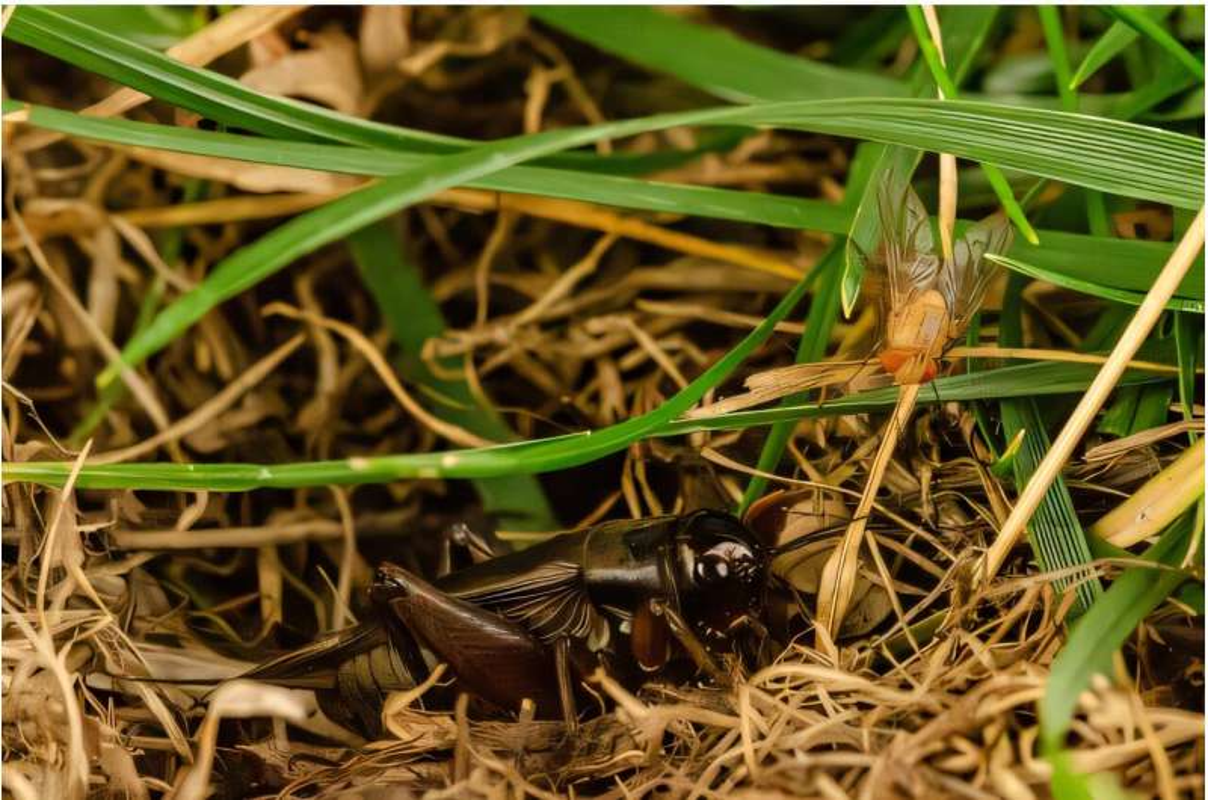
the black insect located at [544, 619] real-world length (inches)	0.9
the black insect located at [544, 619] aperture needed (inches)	0.3
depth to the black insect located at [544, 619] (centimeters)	6.4
